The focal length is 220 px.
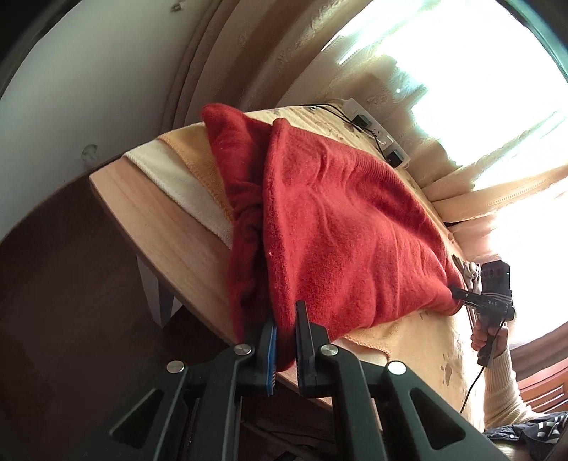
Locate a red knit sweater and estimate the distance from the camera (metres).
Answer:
(337,220), 0.176 metres

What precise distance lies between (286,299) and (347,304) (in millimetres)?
64

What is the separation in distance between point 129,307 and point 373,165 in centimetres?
85.9

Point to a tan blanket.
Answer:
(419, 340)

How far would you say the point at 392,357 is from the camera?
0.188m

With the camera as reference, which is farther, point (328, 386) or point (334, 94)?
point (334, 94)

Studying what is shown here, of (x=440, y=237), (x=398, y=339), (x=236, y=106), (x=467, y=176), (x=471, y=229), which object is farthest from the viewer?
(x=236, y=106)

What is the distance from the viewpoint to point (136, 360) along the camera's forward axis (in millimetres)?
568

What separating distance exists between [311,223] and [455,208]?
0.658 meters

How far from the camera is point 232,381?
0.194 feet

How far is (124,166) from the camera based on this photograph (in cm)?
13.1

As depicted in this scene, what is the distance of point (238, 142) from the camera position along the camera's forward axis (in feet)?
0.545

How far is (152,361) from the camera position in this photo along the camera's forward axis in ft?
1.967

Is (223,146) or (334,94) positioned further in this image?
(334,94)

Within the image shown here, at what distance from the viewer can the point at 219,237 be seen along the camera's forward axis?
15.3cm

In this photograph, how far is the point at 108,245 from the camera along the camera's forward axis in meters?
0.667

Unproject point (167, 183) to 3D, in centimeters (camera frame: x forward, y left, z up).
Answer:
(14.5, 9.2, 5.0)

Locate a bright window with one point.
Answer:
(479, 88)

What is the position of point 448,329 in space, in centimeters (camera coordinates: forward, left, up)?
(30.5, -30.3, -15.2)

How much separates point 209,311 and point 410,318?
0.795 ft
